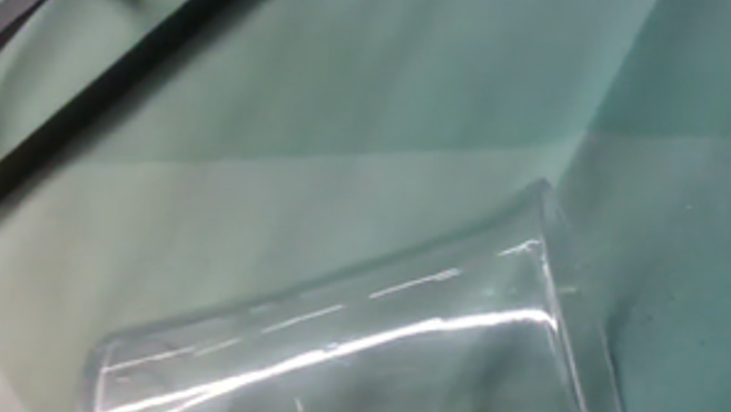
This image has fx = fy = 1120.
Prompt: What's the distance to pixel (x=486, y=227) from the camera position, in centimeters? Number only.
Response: 36.3

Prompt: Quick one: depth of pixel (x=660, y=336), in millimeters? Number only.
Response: 323

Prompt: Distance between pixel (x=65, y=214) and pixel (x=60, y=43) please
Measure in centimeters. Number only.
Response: 7.1

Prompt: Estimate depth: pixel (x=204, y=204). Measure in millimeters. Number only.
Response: 389

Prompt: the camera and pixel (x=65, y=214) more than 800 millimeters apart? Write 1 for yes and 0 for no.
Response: 0

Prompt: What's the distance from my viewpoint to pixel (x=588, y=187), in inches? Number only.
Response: 13.8

